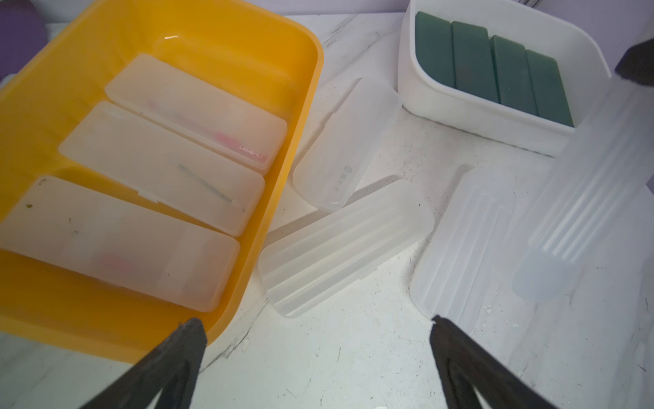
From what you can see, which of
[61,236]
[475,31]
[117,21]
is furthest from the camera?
[475,31]

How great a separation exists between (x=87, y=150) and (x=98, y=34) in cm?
11.9

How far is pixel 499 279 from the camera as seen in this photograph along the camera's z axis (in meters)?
0.295

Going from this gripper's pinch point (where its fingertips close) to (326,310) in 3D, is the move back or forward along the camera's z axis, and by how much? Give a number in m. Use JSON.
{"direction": "forward", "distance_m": 0.153}

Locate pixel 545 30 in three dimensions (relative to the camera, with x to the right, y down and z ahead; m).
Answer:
(0.410, -0.293, 0.419)

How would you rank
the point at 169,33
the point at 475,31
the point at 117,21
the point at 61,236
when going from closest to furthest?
the point at 61,236
the point at 117,21
the point at 169,33
the point at 475,31

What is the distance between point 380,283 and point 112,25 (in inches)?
15.96

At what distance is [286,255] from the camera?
256 mm

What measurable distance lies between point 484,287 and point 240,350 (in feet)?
0.963

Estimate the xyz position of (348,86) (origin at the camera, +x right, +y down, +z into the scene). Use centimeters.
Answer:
(4.2, -17.2, 36.5)

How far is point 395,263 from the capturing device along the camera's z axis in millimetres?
279

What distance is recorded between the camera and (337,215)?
0.284 meters

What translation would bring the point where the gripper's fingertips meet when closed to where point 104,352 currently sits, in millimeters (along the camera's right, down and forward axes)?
(-141, 41, 52)

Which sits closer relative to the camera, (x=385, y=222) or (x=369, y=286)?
(x=369, y=286)

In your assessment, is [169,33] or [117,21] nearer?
[117,21]

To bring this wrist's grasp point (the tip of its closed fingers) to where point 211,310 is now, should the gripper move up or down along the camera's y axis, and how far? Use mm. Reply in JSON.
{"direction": "down", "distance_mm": 42}

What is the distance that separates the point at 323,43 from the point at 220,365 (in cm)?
44.1

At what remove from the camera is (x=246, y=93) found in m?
0.318

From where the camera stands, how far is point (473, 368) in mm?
71

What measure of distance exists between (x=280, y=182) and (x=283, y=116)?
0.457ft

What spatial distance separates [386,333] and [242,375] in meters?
0.151

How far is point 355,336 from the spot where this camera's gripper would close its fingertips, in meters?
0.174

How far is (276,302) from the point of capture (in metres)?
0.237

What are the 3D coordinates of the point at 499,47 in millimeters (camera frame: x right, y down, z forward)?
(325, -263, 418)

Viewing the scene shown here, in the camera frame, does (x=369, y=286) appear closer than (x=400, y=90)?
Yes

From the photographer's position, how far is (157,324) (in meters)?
0.187

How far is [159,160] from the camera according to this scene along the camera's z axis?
246 mm
